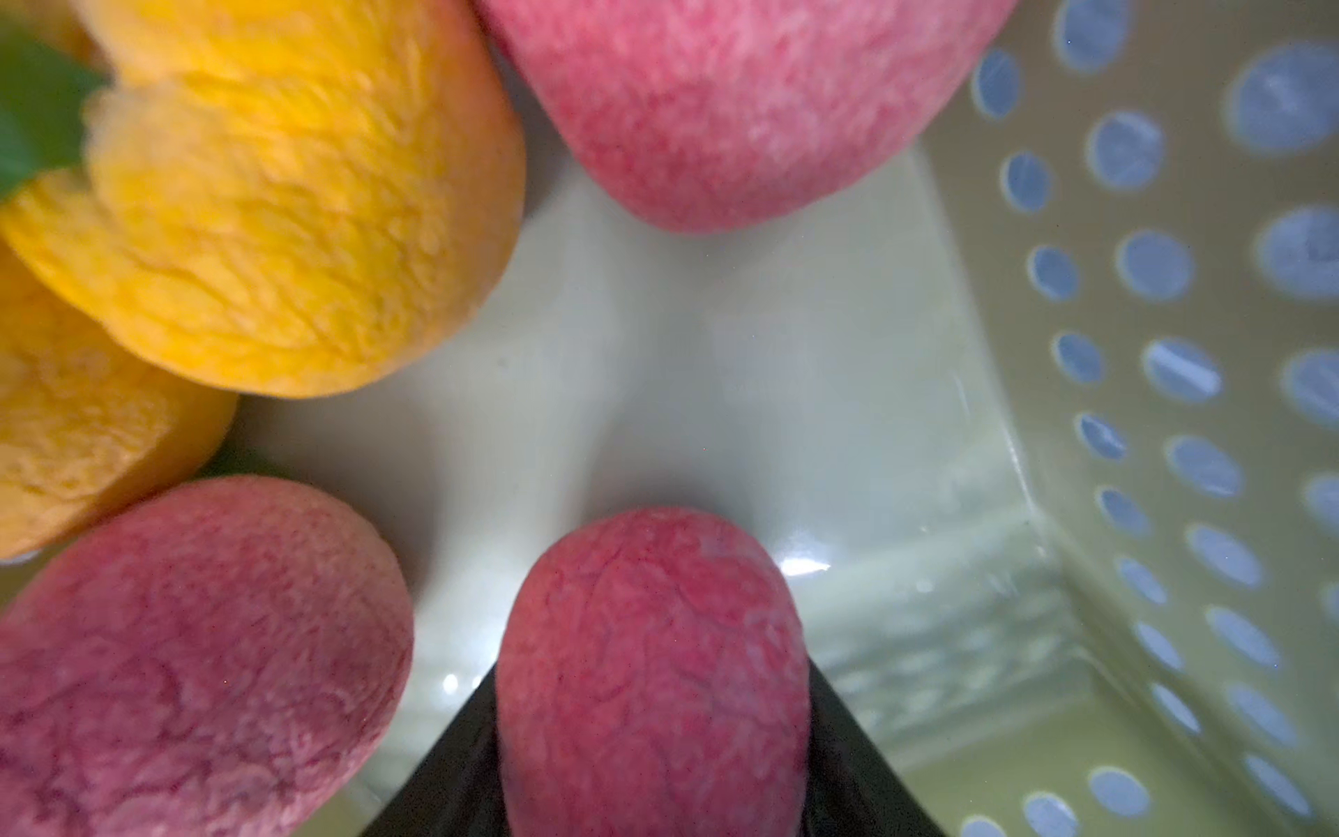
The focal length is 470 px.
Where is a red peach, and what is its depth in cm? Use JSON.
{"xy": [653, 653], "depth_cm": 6.8}
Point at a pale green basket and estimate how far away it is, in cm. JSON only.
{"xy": [1086, 508], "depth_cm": 9.5}
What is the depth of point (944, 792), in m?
0.11
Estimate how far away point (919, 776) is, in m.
0.12
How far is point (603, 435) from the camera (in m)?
0.10
